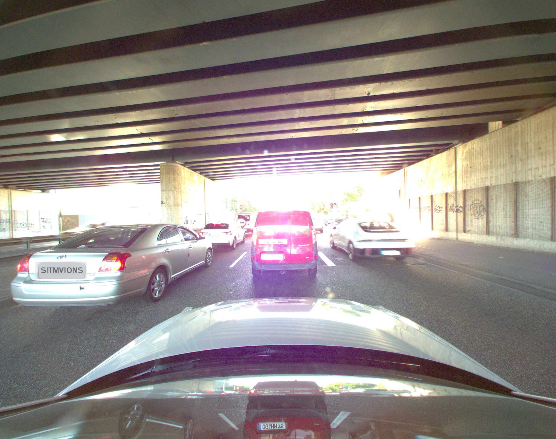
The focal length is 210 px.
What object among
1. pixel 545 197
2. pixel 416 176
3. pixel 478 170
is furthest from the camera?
pixel 416 176

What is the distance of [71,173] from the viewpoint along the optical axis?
1564 centimetres

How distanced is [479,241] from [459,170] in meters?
3.47

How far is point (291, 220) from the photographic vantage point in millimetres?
5239

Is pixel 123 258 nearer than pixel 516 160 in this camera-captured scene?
Yes

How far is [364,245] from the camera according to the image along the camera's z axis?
6.46m

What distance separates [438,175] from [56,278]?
14824 millimetres

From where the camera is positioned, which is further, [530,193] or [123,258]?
[530,193]

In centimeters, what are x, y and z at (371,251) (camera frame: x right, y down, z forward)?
(270, 98, 627)

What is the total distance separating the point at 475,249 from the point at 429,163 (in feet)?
20.4

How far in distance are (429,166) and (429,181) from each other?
837mm

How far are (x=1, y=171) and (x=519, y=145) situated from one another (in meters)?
30.4

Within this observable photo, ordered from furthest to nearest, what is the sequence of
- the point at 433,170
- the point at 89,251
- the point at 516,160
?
the point at 433,170
the point at 516,160
the point at 89,251

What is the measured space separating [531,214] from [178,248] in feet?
36.8

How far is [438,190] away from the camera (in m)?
11.4

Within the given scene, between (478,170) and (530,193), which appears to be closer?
(530,193)

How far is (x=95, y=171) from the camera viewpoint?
1519 centimetres

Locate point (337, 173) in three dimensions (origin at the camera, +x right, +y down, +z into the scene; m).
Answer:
(4.85, -3.93, 18.29)

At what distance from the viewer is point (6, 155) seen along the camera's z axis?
11119 mm

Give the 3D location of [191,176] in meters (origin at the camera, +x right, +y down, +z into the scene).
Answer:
(-6.28, -2.83, 14.46)

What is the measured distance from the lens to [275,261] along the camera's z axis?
5171mm

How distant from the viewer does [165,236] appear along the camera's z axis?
4.89 m

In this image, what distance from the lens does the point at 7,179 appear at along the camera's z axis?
708 inches
